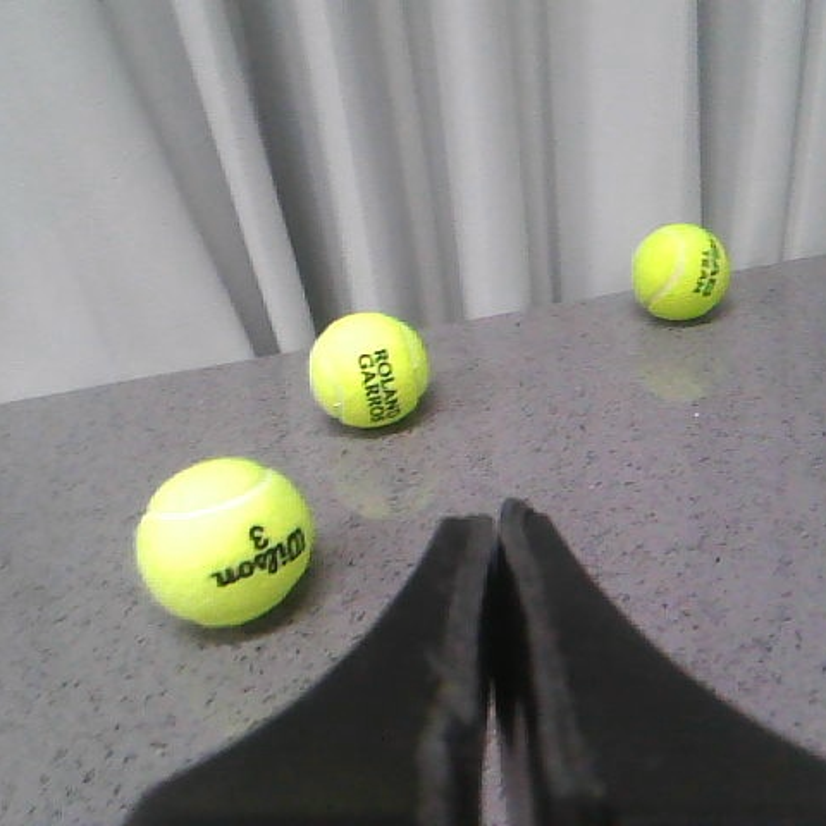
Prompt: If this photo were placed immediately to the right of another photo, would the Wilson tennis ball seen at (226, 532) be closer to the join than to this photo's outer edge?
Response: yes

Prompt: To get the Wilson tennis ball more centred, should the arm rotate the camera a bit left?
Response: yes

